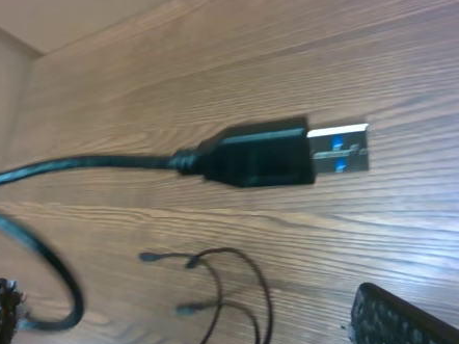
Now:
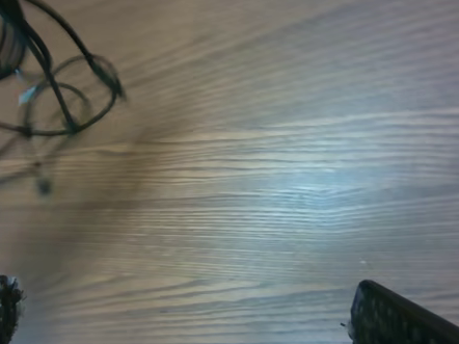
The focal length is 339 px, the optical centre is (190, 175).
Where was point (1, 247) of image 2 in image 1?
[143, 303]
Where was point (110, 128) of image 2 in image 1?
[285, 192]
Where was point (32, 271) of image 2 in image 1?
[175, 339]
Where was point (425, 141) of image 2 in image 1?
out of view
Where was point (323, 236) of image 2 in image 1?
out of view
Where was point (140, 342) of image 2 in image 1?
out of view
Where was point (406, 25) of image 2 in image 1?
out of view
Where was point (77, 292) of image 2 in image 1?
out of view
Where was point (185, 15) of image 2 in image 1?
[393, 69]
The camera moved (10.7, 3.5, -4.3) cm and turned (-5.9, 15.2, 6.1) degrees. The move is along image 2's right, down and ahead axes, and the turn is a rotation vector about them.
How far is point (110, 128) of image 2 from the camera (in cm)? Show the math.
Match in image 1: (285, 192)
Lens distortion: small
Corrected for the turn = (285, 192) rotated by (5.9, -15.2, -6.1) degrees = (192, 152)
Parallax in x = 192 - 110 = 82 px
Pixels from centre = 192 - 190 = 2 px
Depth = (focal length · move right - pixels from centre · move ahead) / parallax = (339 · 10.7 - 2 · (-4.3)) / 82 = (3627.3 - (-8.6)) / 82 = 3635.9 / 82 = 44.3 cm
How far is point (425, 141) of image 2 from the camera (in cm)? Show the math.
Match in image 1: out of view, so can't triangulate
Estimated depth ≈ 30.6 cm
